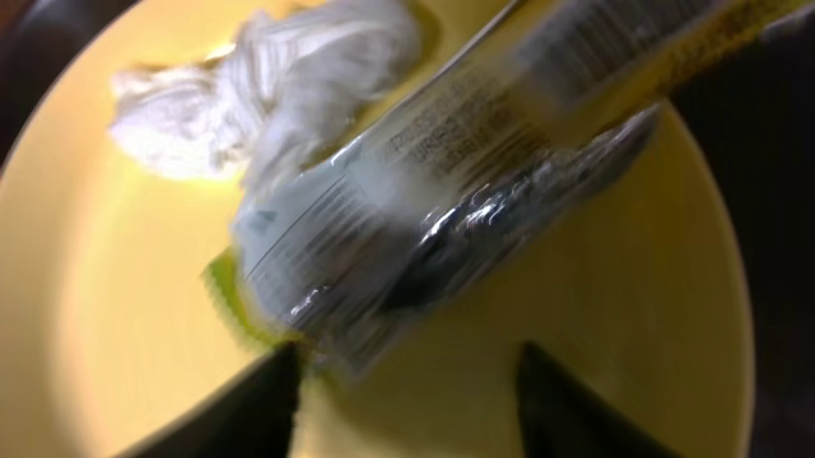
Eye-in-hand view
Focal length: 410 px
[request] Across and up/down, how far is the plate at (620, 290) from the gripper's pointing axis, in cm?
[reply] 4.9cm to the right, 2.0cm up
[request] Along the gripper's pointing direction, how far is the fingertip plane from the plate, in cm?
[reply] approximately 0.6cm
